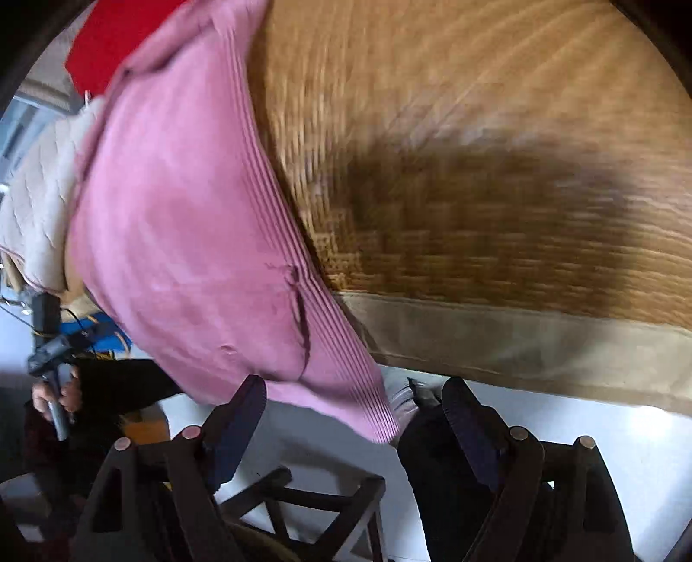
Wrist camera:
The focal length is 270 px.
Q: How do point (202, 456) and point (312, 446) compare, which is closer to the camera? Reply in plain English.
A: Pretty sure it's point (202, 456).
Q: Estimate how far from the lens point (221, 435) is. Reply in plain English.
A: Roughly 6.7 centimeters from the viewpoint.
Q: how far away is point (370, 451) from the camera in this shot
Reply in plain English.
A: Around 45.1 centimeters.
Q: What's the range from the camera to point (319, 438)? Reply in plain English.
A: Its depth is about 49.0 centimeters.
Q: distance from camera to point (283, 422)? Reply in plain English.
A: Somewhere near 53.2 centimeters.
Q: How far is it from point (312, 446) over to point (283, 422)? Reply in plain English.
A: About 8.7 centimeters.
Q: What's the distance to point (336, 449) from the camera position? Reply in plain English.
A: The depth is 47.4 centimeters.
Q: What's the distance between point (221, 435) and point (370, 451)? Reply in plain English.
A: 46.1 centimeters
